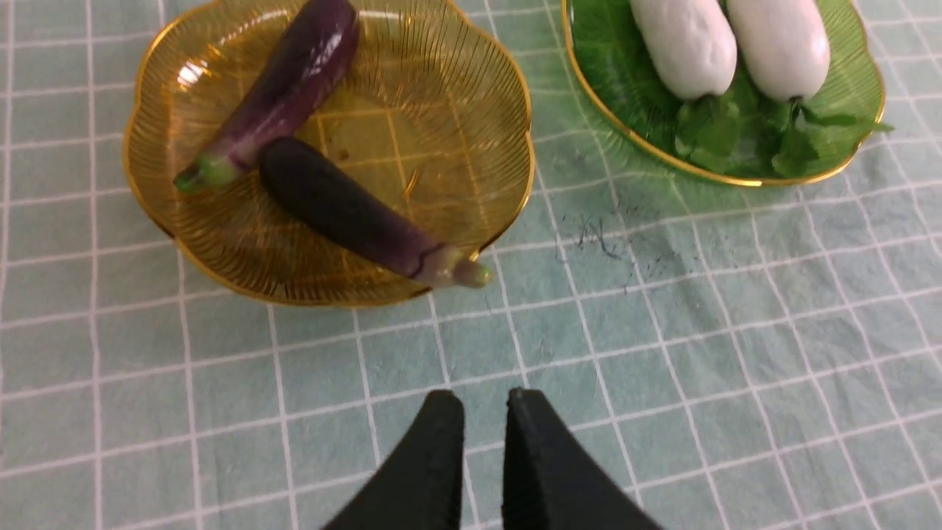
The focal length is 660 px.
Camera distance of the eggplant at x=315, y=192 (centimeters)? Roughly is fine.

Around 38 cm

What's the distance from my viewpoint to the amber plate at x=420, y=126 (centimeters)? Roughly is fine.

Around 47 cm

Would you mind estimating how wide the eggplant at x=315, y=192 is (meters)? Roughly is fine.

Around 0.03 m

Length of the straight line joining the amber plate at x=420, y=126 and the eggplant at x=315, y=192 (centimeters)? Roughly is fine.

Around 12 cm

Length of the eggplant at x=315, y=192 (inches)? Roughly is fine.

Around 6 in

